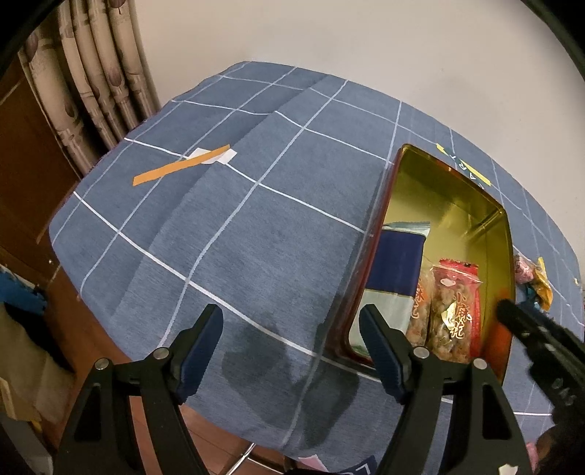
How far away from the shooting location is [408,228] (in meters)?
0.178

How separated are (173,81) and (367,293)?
34.84 inches

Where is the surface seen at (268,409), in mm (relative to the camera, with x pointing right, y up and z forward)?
(-17, -123, 139)

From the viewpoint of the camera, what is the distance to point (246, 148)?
24.3cm

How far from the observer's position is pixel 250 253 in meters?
0.193

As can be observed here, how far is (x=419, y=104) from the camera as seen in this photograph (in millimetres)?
349

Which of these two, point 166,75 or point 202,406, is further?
point 166,75

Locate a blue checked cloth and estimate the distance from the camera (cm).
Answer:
(255, 227), 20.6 cm

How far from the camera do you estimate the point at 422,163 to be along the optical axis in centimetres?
22.4

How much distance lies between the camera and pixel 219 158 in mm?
227

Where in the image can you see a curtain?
[98, 69]

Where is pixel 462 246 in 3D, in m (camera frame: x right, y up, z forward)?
(0.208, 0.002, 0.217)

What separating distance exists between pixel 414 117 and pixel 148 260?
0.488 metres

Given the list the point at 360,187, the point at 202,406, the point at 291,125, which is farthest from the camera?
the point at 291,125

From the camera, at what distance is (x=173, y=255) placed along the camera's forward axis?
0.593 feet

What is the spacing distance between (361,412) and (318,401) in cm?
3.9

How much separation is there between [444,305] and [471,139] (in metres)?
0.430

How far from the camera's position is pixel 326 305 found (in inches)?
7.12

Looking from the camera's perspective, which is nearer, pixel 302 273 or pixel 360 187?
pixel 302 273
